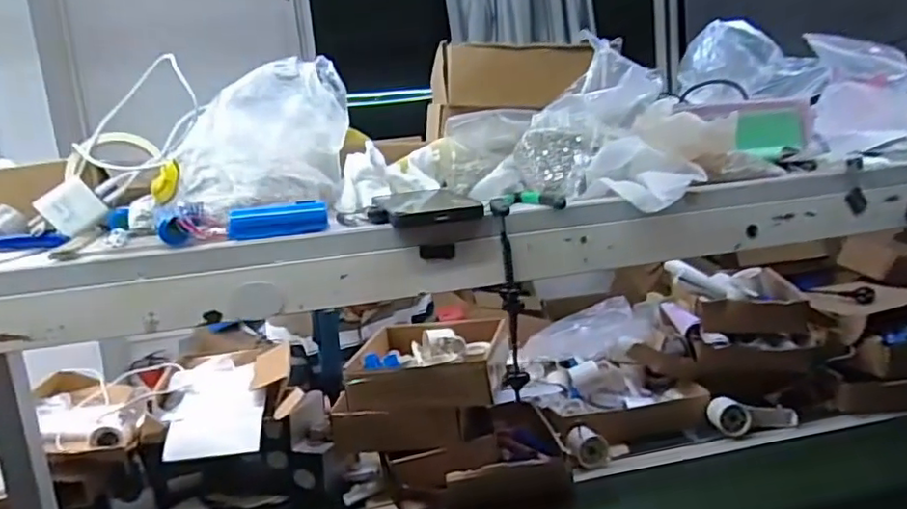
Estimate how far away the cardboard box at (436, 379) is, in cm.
105.7
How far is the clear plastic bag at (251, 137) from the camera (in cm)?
57.3
